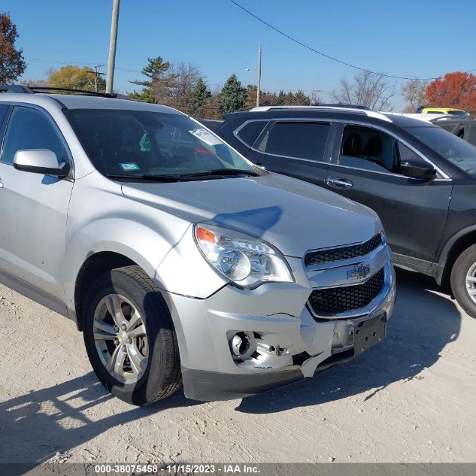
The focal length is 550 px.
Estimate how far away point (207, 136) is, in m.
4.660
